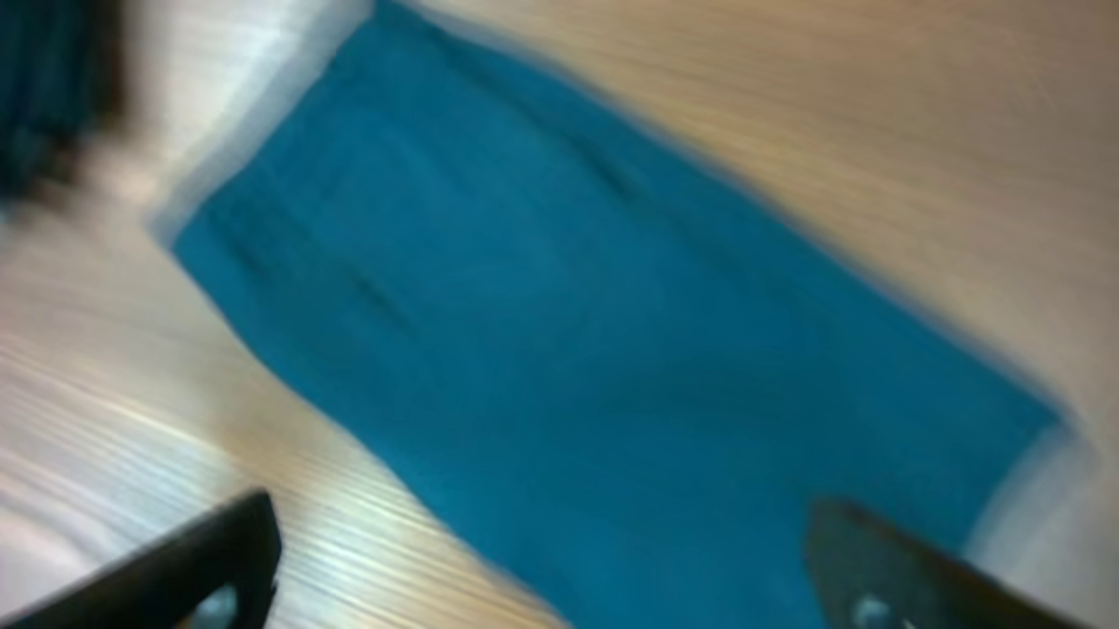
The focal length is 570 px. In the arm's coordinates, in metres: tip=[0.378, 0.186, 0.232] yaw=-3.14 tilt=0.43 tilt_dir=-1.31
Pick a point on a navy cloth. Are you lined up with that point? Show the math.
Navy cloth: pixel (619, 373)
Going straight down, the gripper lands at: (602, 365)
Error right in the picture ~ 0.010 m
Error up in the picture ~ -0.004 m
Picture right, in the arm's axes = (cos(yaw), sin(yaw)) = (cos(-3.14), sin(-3.14)) = (-1.000, -0.002)
Picture up, in the arm's axes = (-sin(yaw), cos(yaw)) = (0.002, -1.000)
Move = error right * picture right + error up * picture up = 0.010 * (-1.000, -0.002) + (-0.004) * (0.002, -1.000) = (-0.010, 0.004) m
Goal = tip + move = (0.378, 0.186) + (-0.010, 0.004) = (0.368, 0.190) m
Distance to move = sqrt((-0.010)**2 + 0.004**2) = 0.011 m
Lined up (within 0.02 m)? 0.011 < 0.02, so yes
